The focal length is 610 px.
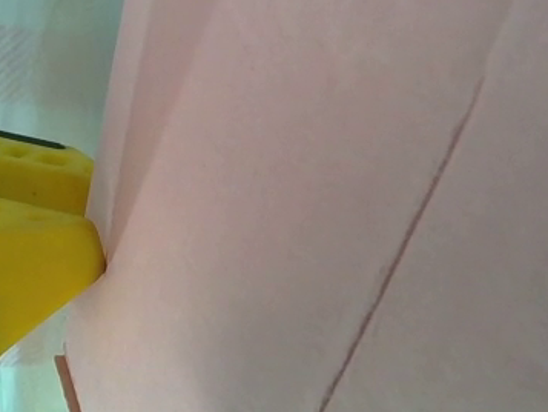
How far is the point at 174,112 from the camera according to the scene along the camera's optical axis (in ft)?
0.382

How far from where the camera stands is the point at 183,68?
11.3 cm

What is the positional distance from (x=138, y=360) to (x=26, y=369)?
0.323m

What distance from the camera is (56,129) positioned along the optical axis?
1.097ft

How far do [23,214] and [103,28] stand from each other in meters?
0.156

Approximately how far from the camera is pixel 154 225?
0.407ft

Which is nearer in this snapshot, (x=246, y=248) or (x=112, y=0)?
(x=246, y=248)

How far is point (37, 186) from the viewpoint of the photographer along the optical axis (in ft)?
0.559

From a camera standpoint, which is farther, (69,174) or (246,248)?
(69,174)

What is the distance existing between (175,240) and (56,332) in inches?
10.10

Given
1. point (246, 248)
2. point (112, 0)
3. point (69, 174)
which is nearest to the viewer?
point (246, 248)

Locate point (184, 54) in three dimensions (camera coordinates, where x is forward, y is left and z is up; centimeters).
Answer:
(11.3, 1.7, 2.8)

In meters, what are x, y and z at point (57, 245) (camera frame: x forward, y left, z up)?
(0.135, 0.050, -0.009)

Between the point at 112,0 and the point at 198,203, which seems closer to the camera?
the point at 198,203

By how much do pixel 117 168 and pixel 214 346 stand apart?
0.177ft

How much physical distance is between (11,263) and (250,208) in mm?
65

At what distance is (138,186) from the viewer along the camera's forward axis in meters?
0.130

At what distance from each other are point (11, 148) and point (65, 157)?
17 millimetres

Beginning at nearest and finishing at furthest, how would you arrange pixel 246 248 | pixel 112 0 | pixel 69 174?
pixel 246 248
pixel 69 174
pixel 112 0

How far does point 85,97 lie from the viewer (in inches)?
11.41

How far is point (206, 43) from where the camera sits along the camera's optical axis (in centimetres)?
10.6

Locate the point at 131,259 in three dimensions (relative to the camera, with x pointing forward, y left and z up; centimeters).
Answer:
(13.4, 3.2, -1.2)

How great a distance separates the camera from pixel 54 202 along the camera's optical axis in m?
0.172
